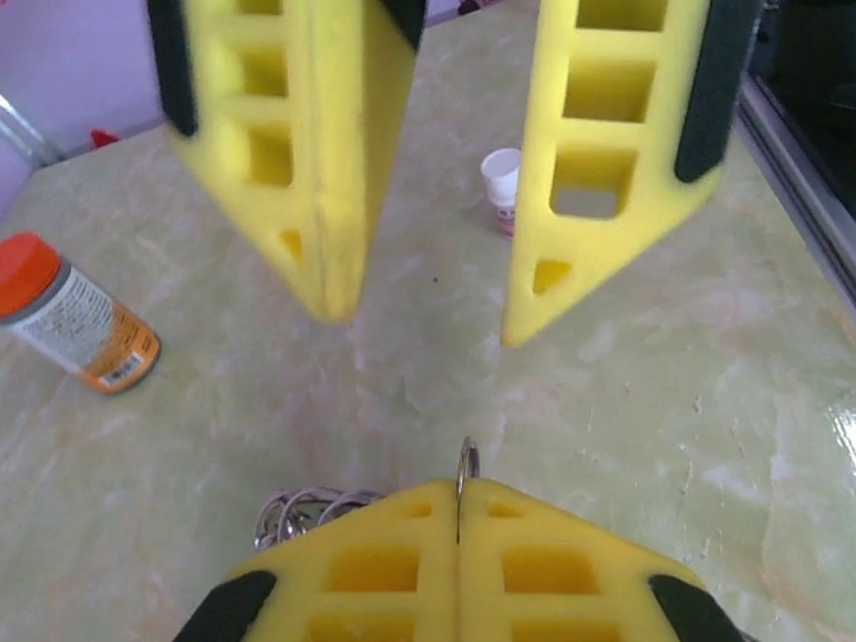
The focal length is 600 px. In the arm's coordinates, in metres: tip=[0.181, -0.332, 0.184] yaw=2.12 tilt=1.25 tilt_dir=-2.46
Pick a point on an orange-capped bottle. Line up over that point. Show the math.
Orange-capped bottle: pixel (21, 283)
Where the gripper would land: below the image
Gap right in the image ~ -0.285 m
Gap up in the image ~ 0.173 m
Image right, in the arm's axes = (cos(yaw), sin(yaw)) = (cos(2.12), sin(2.12)) = (-0.522, 0.853)
Image up, in the arm's axes = (-sin(yaw), cos(yaw)) = (-0.853, -0.522)
Move = gap right * image right + gap up * image up = -0.285 * (-0.522, 0.853) + 0.173 * (-0.853, -0.522) = (0.001, -0.333) m
New position = tip + move = (0.181, -0.332) + (0.001, -0.333) = (0.182, -0.665) m
Distance to move = sqrt(0.001**2 + (-0.333)**2) = 0.333 m
Lined up already (within 0.02 m)? 0.333 >= 0.02, so no
